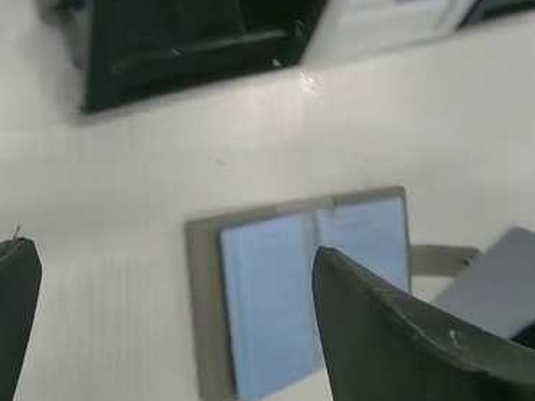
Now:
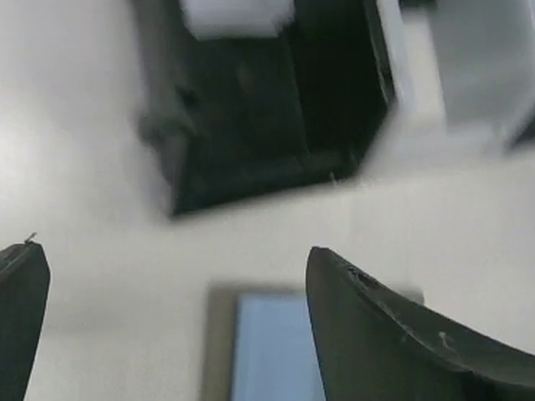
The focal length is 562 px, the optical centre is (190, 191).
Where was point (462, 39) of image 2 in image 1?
out of view
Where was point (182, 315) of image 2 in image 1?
[110, 227]
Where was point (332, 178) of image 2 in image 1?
[276, 64]
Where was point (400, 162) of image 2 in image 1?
[348, 38]
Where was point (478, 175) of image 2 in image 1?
[427, 55]
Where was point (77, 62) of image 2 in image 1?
out of view
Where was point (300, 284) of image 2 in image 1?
[243, 184]
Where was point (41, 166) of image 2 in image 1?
out of view
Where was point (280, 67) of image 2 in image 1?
out of view
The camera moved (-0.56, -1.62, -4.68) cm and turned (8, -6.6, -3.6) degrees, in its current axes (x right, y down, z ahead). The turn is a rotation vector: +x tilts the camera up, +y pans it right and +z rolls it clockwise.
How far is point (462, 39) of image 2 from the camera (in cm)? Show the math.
Same point in image 1: out of view, so can't triangulate
Estimated depth ≈ 37.7 cm
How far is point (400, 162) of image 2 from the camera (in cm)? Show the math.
Same point in image 1: (348, 38)
Lens distortion: small
With the camera's turn undone = (348, 38) rotated by (-8, 6.6, 3.6) degrees = (422, 128)
Parallax in y = 128 - 162 = -34 px
Pixels from centre = 128 - 191 = -63 px
Depth = (focal length × move down - pixels from centre × move ahead) / parallax = (562 × (-1.62) - (-63) × (-4.68)) / (-34) = (-910.44 - 294.84) / (-34) = -1205.28 / (-34) = 35.4 cm
